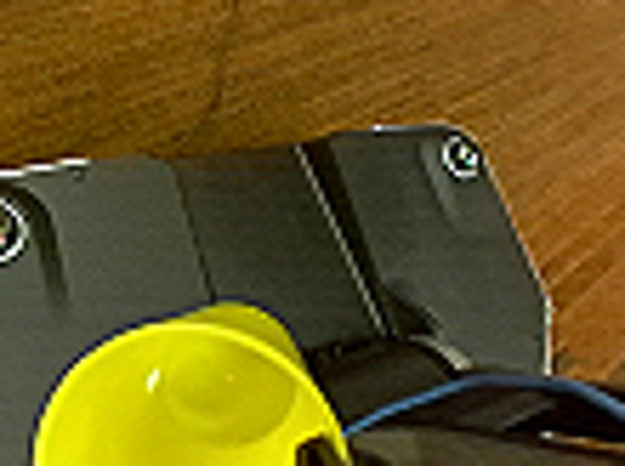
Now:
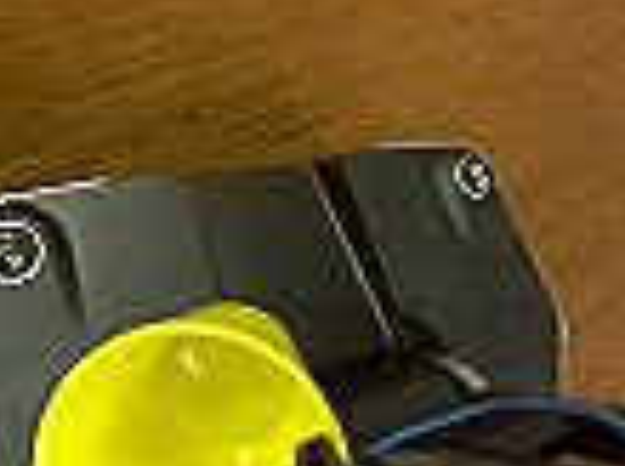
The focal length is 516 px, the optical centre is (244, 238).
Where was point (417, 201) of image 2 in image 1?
[406, 184]
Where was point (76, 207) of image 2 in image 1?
[58, 187]
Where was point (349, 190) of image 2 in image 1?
[338, 172]
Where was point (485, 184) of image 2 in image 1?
[473, 166]
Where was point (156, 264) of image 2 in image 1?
[141, 246]
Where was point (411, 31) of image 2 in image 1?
[402, 13]
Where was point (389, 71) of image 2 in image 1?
[379, 53]
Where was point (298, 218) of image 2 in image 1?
[286, 201]
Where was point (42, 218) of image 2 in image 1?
[20, 196]
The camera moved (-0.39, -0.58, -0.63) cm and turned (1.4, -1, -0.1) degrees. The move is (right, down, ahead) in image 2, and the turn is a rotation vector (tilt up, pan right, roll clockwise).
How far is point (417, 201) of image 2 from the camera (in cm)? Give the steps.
In image 1: (406, 184)
Lens distortion: small
Corrected for the turn = (406, 184) rotated by (-1.4, 1, 0.1) degrees = (416, 197)
Disparity in y = 197 - 201 = -4 px, too small to triangulate
Estimated depth ~ 61.9 cm
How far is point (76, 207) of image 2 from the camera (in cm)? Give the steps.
In image 1: (58, 187)
Lens distortion: small
Corrected for the turn = (58, 187) rotated by (-1.4, 1, 0.1) degrees = (69, 200)
Disparity in x = 69 - 76 = -7 px, too small to triangulate
Estimated depth ~ 48.0 cm
